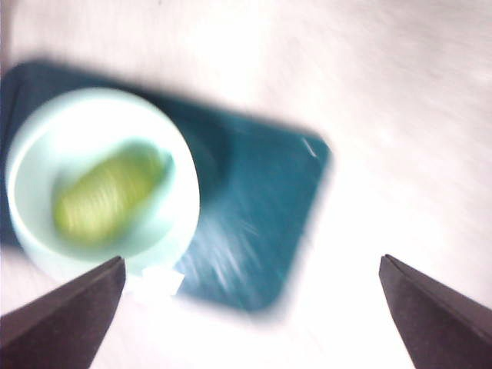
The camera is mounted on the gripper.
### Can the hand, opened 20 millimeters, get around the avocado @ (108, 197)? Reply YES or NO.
NO

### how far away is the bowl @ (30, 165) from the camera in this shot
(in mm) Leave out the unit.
221

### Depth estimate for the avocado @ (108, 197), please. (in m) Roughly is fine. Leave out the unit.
0.23

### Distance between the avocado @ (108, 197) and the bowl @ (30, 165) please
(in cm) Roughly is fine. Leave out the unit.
5

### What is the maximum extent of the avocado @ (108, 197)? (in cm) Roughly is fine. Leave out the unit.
9

